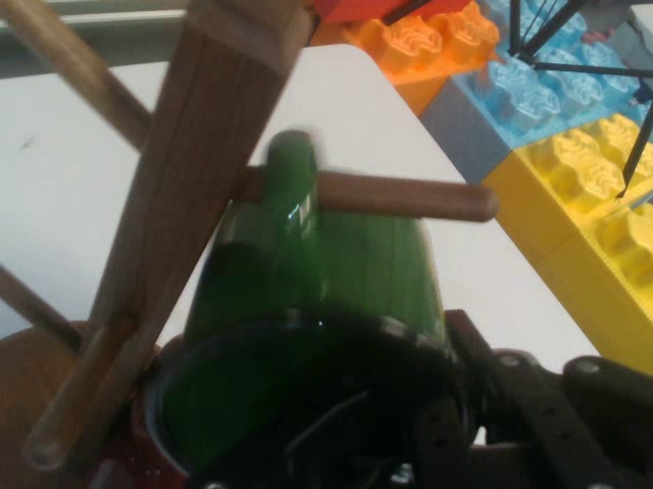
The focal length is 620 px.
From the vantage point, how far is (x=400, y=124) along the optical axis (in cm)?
65.2

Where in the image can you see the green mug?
[338, 295]

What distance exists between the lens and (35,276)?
1.300 ft

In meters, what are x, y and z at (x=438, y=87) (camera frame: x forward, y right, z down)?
(0.970, 0.173, -0.246)

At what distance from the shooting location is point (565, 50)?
115.5 cm

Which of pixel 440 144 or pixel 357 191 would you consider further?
pixel 440 144

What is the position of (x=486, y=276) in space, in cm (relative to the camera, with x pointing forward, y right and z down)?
(57.9, 14.9, 3.1)

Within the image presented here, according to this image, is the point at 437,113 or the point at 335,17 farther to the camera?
the point at 437,113

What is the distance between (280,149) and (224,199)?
1.9 centimetres

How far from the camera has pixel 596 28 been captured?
4.189 feet

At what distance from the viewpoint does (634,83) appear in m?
1.155

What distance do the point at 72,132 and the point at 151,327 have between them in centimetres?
32.3

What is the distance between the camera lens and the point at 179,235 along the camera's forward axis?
15.7 centimetres

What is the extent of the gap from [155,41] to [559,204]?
23.47 inches

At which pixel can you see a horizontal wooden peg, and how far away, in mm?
[408,197], 143 mm

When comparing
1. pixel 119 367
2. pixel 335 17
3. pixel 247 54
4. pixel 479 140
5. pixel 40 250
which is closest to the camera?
pixel 247 54

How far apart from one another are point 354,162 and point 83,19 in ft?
1.178

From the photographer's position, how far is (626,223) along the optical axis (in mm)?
846

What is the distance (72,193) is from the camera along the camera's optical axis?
439 millimetres
